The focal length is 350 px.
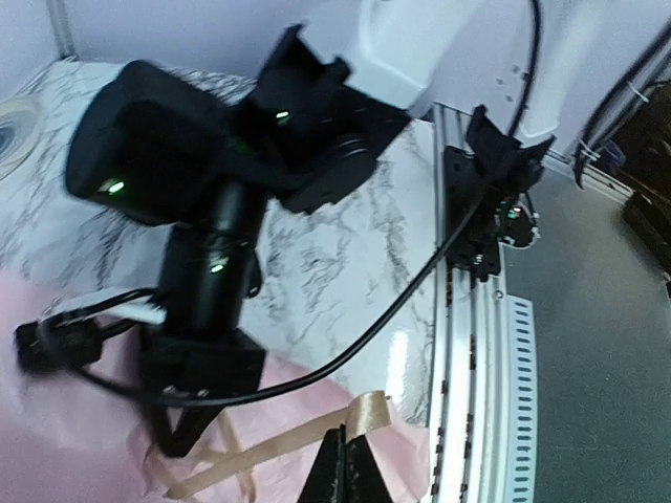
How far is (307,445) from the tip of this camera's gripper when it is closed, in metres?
0.162

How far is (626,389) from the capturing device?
1.109 ft

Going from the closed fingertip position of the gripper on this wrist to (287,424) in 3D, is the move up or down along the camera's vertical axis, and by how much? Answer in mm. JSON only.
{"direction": "down", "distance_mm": 68}

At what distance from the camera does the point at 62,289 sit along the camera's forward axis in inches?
10.53

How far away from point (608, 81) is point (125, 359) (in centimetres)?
73.0

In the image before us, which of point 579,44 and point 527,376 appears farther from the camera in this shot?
point 527,376

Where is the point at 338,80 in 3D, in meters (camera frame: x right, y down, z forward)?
(-0.002, -0.078, 0.142)

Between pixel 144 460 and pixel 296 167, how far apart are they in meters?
0.224

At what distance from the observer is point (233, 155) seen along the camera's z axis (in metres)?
0.151

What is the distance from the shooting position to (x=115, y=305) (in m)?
0.159

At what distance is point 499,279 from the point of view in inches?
15.01

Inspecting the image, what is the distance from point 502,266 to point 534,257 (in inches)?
2.42

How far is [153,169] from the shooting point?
135 mm

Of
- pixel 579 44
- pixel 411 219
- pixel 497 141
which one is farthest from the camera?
pixel 411 219

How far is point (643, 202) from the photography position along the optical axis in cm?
51.1

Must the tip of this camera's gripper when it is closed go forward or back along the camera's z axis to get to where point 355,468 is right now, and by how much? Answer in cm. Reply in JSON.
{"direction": "back", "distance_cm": 2.3}

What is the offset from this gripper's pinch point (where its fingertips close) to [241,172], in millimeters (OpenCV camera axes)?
(-48, -93, 65)

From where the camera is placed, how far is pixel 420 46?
137 millimetres

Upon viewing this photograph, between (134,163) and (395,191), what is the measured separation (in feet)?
1.061

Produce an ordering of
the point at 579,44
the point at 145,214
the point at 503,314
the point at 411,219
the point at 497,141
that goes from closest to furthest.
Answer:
1. the point at 145,214
2. the point at 579,44
3. the point at 497,141
4. the point at 503,314
5. the point at 411,219

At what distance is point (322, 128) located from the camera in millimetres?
155

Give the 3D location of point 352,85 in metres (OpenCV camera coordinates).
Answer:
(0.005, -0.075, 0.142)

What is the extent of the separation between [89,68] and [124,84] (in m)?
0.539

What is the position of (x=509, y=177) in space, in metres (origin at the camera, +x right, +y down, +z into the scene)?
(0.165, -0.080, 0.318)

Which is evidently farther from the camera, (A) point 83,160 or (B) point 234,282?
(B) point 234,282

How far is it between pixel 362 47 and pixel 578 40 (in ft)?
0.578

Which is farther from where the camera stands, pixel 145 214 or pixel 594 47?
pixel 594 47
